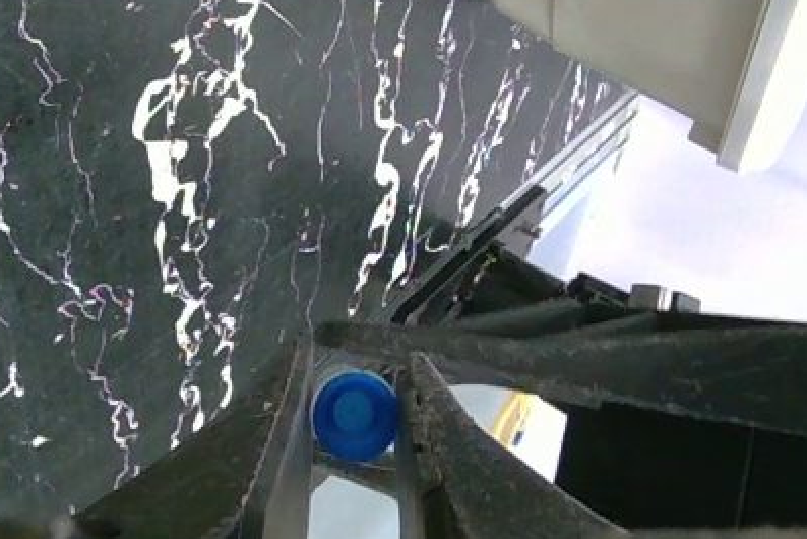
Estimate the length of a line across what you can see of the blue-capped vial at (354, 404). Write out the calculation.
Real size ≈ 1.3 cm
Endpoints: (354, 371), (354, 462)
Apparent size = 462 - 371 = 91 px
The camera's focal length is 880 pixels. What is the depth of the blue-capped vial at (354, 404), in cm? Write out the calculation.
Depth = focal length · real size / apparent size = 880 · 1.3 / 91 = 12.6 cm
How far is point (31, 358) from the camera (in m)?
0.282
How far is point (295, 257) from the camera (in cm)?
40.3
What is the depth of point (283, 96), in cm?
33.4
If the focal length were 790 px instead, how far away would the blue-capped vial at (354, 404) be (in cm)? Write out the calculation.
Depth = focal length · real size / apparent size = 790 · 1.3 / 91 = 11.3 cm
